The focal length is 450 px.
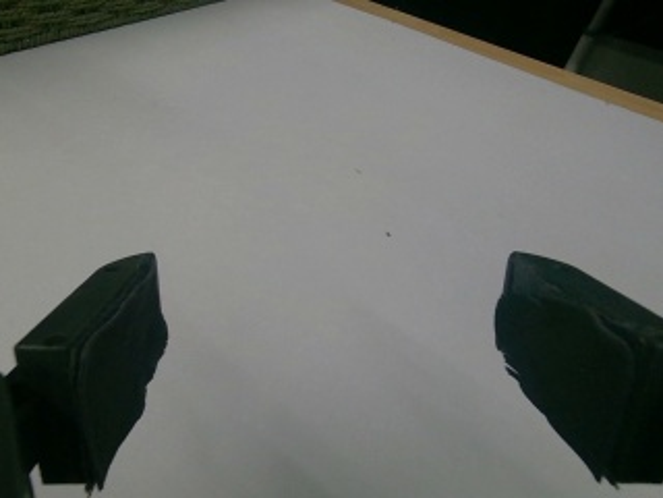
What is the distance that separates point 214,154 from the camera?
24.8 cm

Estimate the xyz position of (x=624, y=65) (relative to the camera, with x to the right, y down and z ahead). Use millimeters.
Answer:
(903, -569, 1477)

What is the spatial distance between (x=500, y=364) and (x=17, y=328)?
7.22 inches

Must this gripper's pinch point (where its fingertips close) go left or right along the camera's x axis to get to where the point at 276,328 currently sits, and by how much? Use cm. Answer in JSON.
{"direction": "left", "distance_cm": 2.0}

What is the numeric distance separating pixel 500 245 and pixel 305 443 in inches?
5.54

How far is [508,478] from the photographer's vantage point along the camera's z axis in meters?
0.152

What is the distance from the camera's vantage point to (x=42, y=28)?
0.999 ft

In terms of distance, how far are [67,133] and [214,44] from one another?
15.7 cm

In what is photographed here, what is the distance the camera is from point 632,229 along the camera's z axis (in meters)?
0.259

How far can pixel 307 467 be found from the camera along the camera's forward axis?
5.56 inches

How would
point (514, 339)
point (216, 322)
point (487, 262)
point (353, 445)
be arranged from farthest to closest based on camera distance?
1. point (487, 262)
2. point (216, 322)
3. point (353, 445)
4. point (514, 339)

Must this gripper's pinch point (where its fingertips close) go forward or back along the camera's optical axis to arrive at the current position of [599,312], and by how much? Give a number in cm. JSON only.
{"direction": "back", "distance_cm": 4.0}

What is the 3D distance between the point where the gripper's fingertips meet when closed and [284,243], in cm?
9.8

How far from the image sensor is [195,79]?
0.306m

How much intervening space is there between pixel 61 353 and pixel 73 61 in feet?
1.041

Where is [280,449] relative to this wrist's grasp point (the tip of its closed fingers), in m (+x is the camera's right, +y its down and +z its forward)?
(-0.015, 0.058, 0.031)

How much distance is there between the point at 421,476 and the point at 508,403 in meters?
0.046

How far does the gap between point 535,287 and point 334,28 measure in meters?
0.388

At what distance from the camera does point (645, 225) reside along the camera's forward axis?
0.263 metres

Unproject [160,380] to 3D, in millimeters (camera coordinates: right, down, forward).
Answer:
(-60, 46, 152)

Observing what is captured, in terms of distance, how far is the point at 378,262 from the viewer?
0.210 m

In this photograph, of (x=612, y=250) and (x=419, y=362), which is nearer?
(x=419, y=362)

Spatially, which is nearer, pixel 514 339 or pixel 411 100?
pixel 514 339

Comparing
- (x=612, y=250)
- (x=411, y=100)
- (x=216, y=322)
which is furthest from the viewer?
(x=411, y=100)

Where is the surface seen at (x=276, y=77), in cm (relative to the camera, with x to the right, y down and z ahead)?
(-4.0, -12.4, 32.4)

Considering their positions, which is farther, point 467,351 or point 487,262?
point 487,262

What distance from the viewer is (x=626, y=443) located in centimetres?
6.9
